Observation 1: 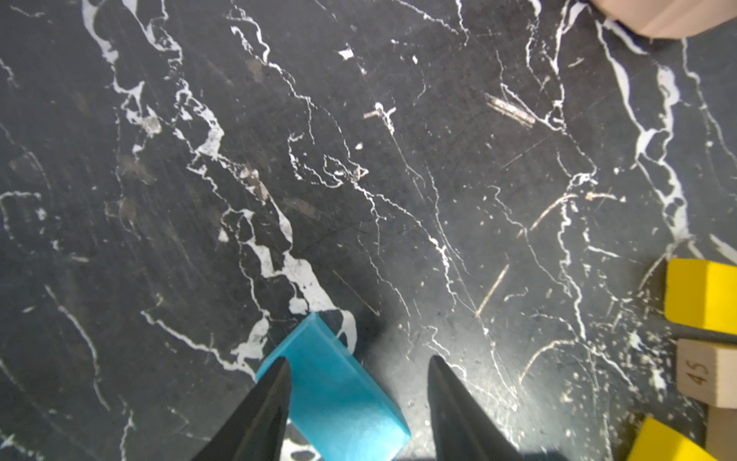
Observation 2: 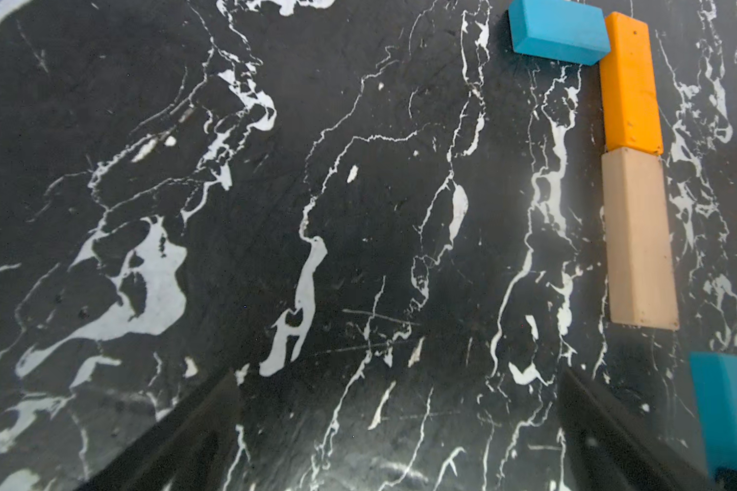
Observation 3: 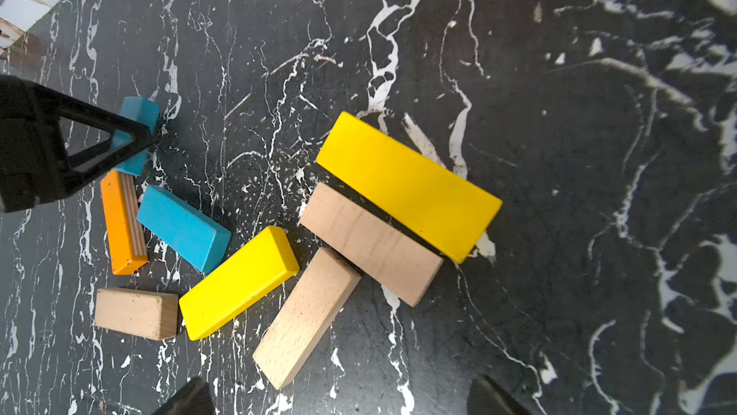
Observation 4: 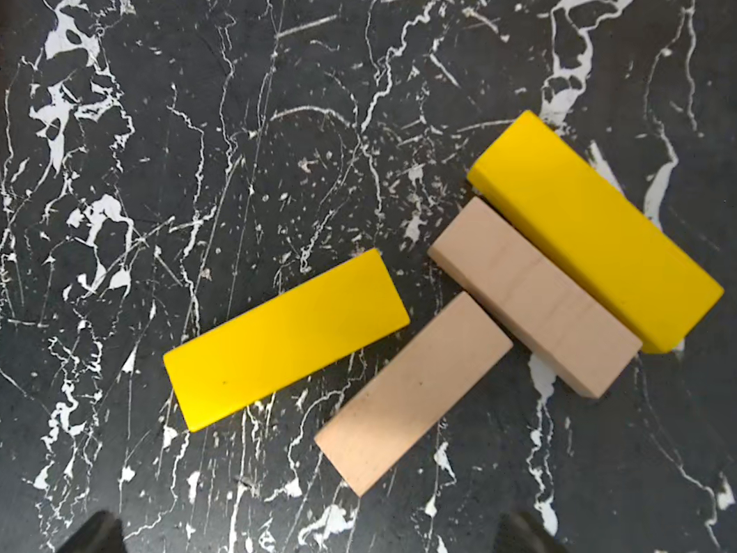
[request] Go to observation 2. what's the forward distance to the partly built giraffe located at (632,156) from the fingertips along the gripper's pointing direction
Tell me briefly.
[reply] 113 millimetres along the approach axis.
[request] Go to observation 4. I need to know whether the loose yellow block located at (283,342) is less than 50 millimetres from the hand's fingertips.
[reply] No
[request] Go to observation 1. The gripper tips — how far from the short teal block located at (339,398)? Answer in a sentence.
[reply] I estimate 14 millimetres.
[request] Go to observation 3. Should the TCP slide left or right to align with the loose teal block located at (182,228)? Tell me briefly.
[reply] The loose teal block located at (182,228)? left.
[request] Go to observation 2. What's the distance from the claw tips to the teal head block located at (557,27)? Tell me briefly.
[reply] 195 millimetres away.
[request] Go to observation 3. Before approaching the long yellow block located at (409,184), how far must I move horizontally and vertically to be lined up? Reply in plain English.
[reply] 31 millimetres to the right and 46 millimetres up to line up with the long yellow block located at (409,184).
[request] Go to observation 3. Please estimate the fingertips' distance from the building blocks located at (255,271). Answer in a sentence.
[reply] That's about 95 millimetres.
